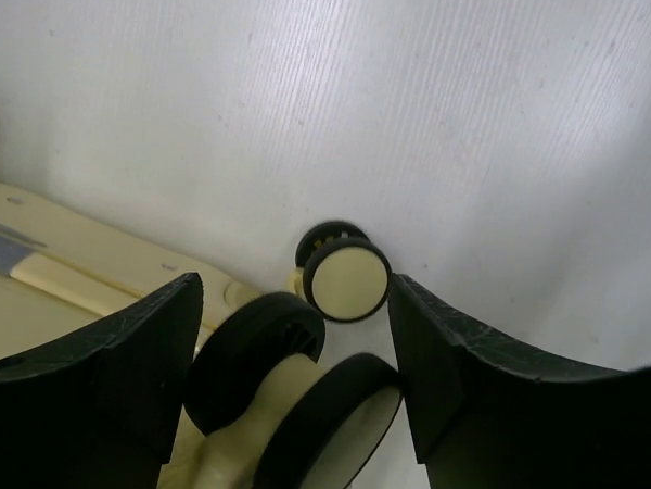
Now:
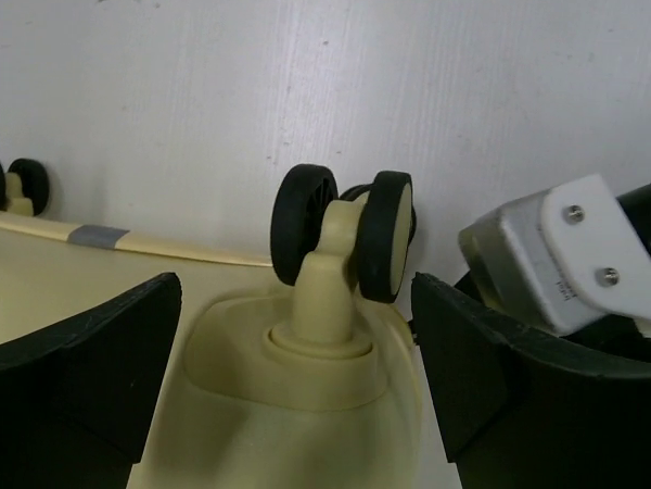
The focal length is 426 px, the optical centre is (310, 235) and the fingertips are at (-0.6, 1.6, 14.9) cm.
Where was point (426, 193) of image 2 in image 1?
[395, 184]
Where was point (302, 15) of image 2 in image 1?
out of view
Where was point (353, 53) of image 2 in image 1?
[331, 1]
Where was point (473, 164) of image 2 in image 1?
[453, 157]
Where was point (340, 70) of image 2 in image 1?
[313, 20]
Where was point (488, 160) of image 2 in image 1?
[471, 155]
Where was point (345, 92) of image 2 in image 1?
[316, 50]
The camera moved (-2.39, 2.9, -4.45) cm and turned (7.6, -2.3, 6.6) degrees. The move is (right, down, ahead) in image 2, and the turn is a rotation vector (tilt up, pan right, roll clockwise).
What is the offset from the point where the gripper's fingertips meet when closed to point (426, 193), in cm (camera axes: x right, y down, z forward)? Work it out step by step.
In image 1: (395, 184)
Lens distortion: small
Without the rotation = (395, 184) rotated by (-7.6, 2.3, -6.6) degrees = (409, 230)
Disparity in y = 230 − 193 = 37 px
Pixels from centre = 230 − 235 = -5 px
Depth = (focal length × move down − pixels from centre × move ahead) / disparity = (426 × 2.9 − (-5) × (-4.45)) / 37 = (1235.4 − 22.25) / 37 = 1213.15 / 37 = 32.8 cm
Right of the camera = (x − centre x) × depth / focal length = (426 − 310) × 32.8 / 426 = 8.9 cm
Down from the camera = (y − centre y) × depth / focal length = (193 − 235) × 32.8 / 426 = -3.2 cm
Offset = (right, down, depth) − fingertips = (8.9, -3.2, 32.8) − (-0.6, 1.6, 14.9) = (9.5, -4.8, 17.9) cm
If I closed now, would that point be between the fingertips? no
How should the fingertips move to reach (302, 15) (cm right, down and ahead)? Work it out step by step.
In image 1: out of view, so can't triangulate
Estimated depth ≈ 33.9 cm
Right of the camera = (x − centre x) × depth / focal length = (302 − 310) × 33.9 / 426 = -0.6 cm
Down from the camera = (y − centre y) × depth / focal length = (15 − 235) × 33.9 / 426 = -17.5 cm
Offset = (right, down, depth) − fingertips = (-0.6, -17.5, 33.9) − (-0.6, 1.6, 14.9) = (0.0, -19.1, 19.0) cm
If I closed now, would that point be between the fingertips? no
